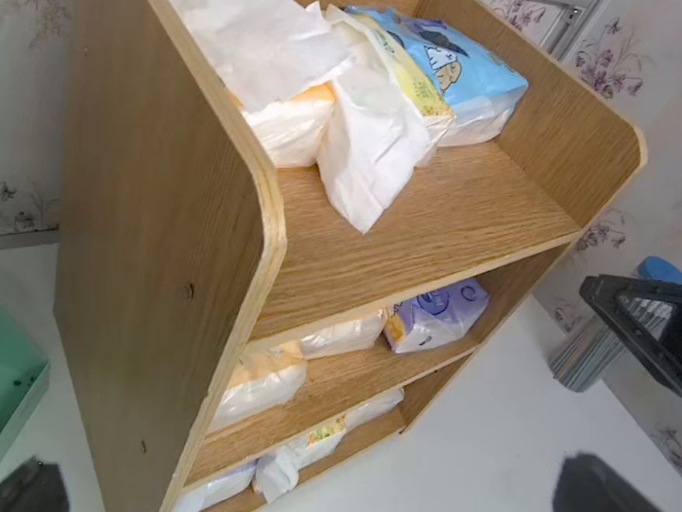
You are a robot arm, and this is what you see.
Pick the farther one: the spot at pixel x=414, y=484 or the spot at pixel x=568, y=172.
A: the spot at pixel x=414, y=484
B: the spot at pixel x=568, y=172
A
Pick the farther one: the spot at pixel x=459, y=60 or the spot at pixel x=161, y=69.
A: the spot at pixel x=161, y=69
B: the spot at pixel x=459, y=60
B
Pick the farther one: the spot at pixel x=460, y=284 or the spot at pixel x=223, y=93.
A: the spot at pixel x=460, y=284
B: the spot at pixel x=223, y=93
A
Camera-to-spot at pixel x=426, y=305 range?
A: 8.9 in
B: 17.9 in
B
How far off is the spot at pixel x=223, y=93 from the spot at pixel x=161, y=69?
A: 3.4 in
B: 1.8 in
B
